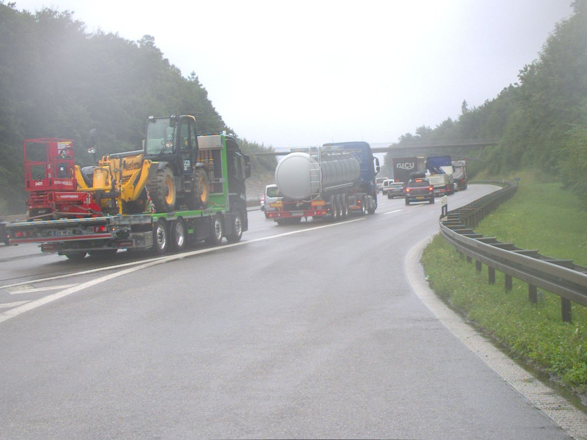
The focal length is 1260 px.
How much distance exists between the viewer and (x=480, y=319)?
14925 millimetres

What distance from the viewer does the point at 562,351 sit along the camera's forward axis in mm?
10939

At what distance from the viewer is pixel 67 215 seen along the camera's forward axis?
28998 mm

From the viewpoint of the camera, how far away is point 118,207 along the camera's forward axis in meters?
30.1

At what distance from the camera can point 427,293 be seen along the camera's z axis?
62.3ft

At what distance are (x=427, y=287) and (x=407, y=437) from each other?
12.6 m

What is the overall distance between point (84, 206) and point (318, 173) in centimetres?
2333

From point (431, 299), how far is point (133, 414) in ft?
31.6

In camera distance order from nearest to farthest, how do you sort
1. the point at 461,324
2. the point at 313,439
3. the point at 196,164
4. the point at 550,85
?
the point at 313,439, the point at 461,324, the point at 196,164, the point at 550,85

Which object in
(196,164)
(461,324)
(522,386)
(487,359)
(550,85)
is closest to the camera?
(522,386)

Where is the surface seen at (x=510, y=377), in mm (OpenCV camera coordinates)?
(1821, 1314, 10554)

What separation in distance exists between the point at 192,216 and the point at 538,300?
18.0 metres

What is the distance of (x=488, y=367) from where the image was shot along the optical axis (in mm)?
11055

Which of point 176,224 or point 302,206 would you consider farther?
point 302,206

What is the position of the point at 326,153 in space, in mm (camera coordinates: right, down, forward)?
(1354, -2722, 52048)

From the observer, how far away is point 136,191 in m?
31.4

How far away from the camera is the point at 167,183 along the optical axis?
1243 inches

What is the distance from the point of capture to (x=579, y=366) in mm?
10067

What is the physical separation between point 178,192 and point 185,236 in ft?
3.87

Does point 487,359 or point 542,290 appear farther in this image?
point 542,290

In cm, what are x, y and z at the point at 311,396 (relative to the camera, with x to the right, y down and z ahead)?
(13, 132, 948)

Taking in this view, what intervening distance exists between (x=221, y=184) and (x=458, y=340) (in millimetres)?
24115

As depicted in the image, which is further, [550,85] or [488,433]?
[550,85]
